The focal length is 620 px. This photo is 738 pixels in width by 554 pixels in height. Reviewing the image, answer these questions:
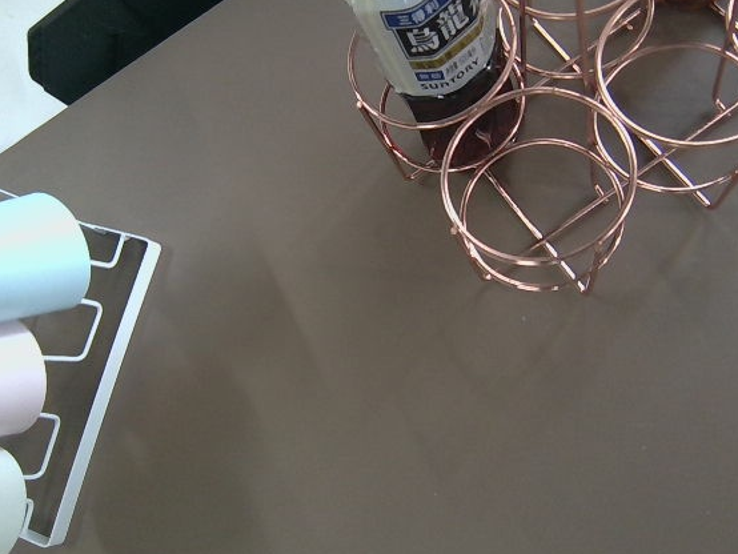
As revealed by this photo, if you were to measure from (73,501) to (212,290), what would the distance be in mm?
175

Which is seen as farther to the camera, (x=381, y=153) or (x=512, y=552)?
(x=381, y=153)

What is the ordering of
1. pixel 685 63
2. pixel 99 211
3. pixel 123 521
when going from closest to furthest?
pixel 685 63
pixel 123 521
pixel 99 211

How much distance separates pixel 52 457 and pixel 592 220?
1.330ft

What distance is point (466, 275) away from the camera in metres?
0.396

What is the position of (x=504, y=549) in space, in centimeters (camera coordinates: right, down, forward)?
(7.7, 15.6, 35.4)

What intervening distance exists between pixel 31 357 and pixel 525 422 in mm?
292

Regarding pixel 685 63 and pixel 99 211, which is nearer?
pixel 685 63

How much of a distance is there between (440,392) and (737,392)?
0.544 ft

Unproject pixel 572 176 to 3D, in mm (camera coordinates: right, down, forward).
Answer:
(129, -64, 390)

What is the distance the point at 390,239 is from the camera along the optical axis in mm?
417

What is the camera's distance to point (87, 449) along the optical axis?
0.443m

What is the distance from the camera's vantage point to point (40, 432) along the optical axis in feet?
1.488

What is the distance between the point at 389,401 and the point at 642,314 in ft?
0.529

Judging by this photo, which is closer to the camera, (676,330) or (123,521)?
(676,330)

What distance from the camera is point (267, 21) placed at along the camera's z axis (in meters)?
0.487

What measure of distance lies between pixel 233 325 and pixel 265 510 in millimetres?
125

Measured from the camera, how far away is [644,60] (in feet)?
1.290

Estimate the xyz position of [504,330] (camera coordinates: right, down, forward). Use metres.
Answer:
(0.084, 0.033, 0.381)

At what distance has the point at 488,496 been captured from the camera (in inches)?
14.29

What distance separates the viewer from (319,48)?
468 mm

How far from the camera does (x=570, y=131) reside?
0.397 metres

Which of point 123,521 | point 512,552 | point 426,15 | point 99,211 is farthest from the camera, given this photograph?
point 99,211
